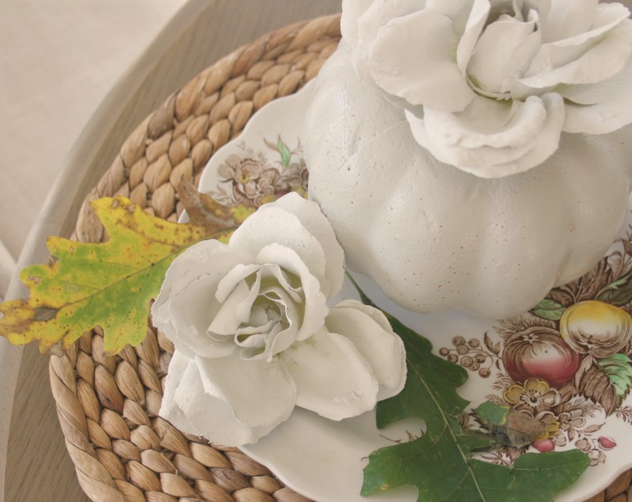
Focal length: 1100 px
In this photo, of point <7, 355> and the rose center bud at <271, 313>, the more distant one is point <7, 355>.
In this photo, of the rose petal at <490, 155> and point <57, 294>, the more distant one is point <57, 294>.
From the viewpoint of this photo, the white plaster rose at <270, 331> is 0.403m away.
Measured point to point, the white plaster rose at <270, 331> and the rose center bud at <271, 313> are 0.009m apart.
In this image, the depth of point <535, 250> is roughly 0.402m.
